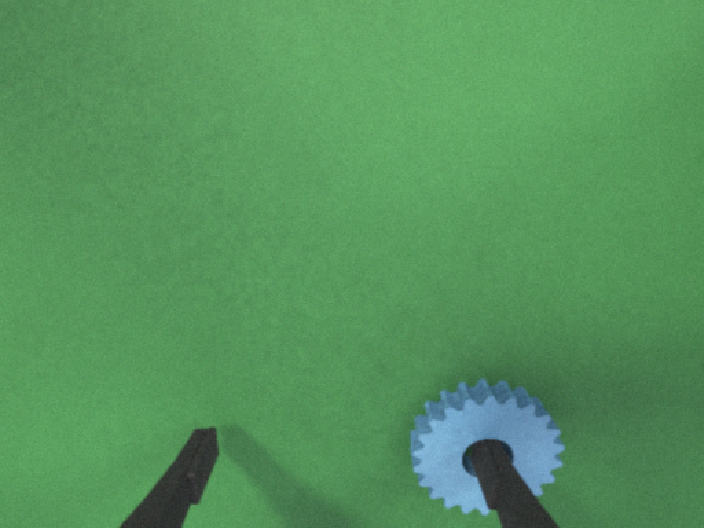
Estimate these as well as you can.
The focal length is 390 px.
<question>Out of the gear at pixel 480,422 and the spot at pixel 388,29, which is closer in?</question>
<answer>the spot at pixel 388,29</answer>
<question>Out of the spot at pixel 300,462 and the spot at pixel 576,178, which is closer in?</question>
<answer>the spot at pixel 576,178</answer>
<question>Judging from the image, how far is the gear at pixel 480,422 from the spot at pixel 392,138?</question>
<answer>8.1 cm</answer>
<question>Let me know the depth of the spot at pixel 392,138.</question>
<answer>9.4 cm</answer>
